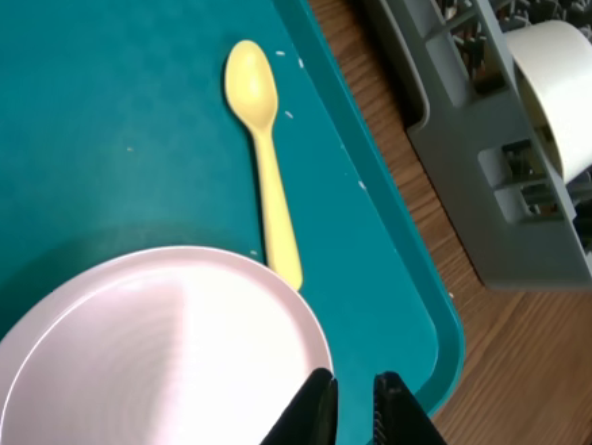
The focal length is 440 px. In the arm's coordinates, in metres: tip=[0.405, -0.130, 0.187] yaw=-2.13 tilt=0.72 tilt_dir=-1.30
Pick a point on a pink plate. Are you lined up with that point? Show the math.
Pink plate: at (141, 380)
Where the gripper would land, going straight down: (191, 304)
Gap right in the image ~ -0.025 m
Gap up in the image ~ -0.041 m
Image right, in the arm's axes = (cos(yaw), sin(yaw)) = (cos(-2.13), sin(-2.13)) = (-0.531, -0.848)
Image up, in the arm's axes = (-sin(yaw), cos(yaw)) = (0.848, -0.531)
Move = gap right * image right + gap up * image up = -0.025 * (-0.531, -0.848) + (-0.041) * (0.848, -0.531) = (-0.021, 0.043) m
Goal = tip + move = (0.405, -0.130) + (-0.021, 0.043) = (0.384, -0.087) m
Distance to move = sqrt((-0.021)**2 + 0.043**2) = 0.048 m
Lined up (within 0.02 m)? 0.048 >= 0.02, so no
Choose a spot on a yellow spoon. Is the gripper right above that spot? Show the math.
Yellow spoon: at (252, 91)
Where the gripper would land, going straight down: (191, 304)
Gap right in the image ~ 0.031 m
Gap up in the image ~ 0.130 m
Image right, in the arm's axes = (cos(yaw), sin(yaw)) = (cos(-2.13), sin(-2.13)) = (-0.531, -0.848)
Image up, in the arm's axes = (-sin(yaw), cos(yaw)) = (0.848, -0.531)
Move = gap right * image right + gap up * image up = 0.031 * (-0.531, -0.848) + 0.130 * (0.848, -0.531) = (0.094, -0.095) m
Goal = tip + move = (0.405, -0.130) + (0.094, -0.095) = (0.499, -0.225) m
Distance to move = sqrt(0.094**2 + (-0.095)**2) = 0.134 m
Lined up (within 0.02 m)? 0.134 >= 0.02, so no
